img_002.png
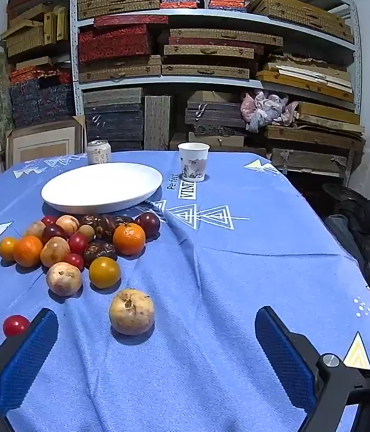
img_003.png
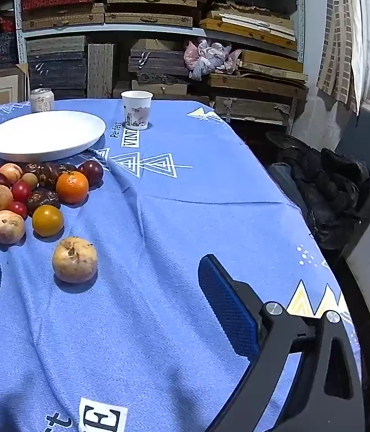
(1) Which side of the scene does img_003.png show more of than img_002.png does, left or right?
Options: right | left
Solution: right
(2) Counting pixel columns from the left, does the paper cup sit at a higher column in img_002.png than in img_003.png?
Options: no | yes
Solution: yes
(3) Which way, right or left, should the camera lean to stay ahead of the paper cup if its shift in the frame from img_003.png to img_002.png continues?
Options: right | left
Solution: right
